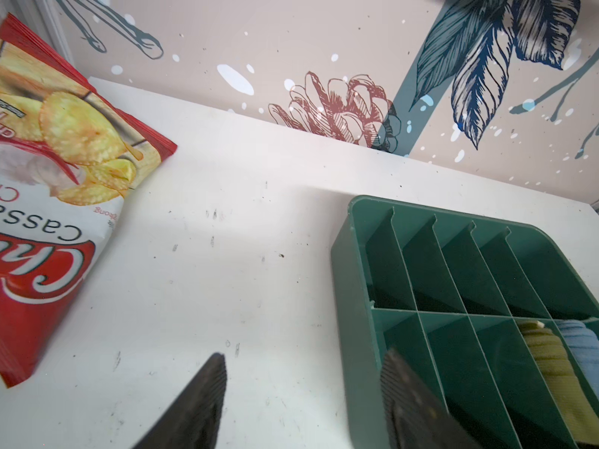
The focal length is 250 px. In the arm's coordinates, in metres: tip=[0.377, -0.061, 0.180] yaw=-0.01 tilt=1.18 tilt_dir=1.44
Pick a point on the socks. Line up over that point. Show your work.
Socks: pixel (555, 373)
Where the gripper would land: (247, 410)
Gap right in the picture ≈ 0.275 m
Gap up in the picture ≈ 0.025 m
Picture right, in the arm's axes = (cos(yaw), sin(yaw)) = (cos(-0.01), sin(-0.01)) = (1.000, -0.010)
Picture up, in the arm's axes = (-sin(yaw), cos(yaw)) = (0.010, 1.000)
Move = gap right × picture right + gap up × picture up = 0.275 × (1.000, -0.010) + 0.025 × (0.010, 1.000) = (0.275, 0.022) m
Goal = tip + move = (0.377, -0.061) + (0.275, 0.022) = (0.652, -0.039) m
Length of the move = √(0.275² + 0.022²) = 0.276 m
Lined up before the move (within 0.02 m)? 0.276 ≥ 0.02, so no
